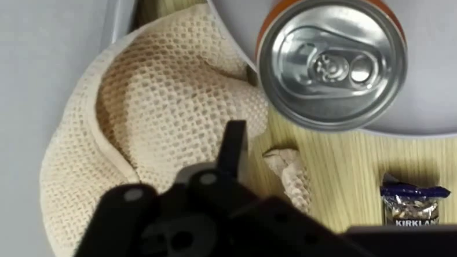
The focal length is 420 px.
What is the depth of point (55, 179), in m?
0.262
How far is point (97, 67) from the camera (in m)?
0.230
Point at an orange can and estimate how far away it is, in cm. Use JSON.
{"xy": [333, 62], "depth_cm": 15.3}
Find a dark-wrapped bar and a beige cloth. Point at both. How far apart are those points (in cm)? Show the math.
Dark-wrapped bar: at (410, 208), depth ≈ 28.6 cm
Beige cloth: at (174, 104), depth ≈ 23.4 cm
Offset in the image plane ≈ 16.4 cm
Depth offset = 28.6 − 23.4 = 5.2 cm
Total distance = √(offset in the image plane² + depth offset²) = √(16.4² + 5.2²) = 17.2 cm
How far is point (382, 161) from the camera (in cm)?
29.0
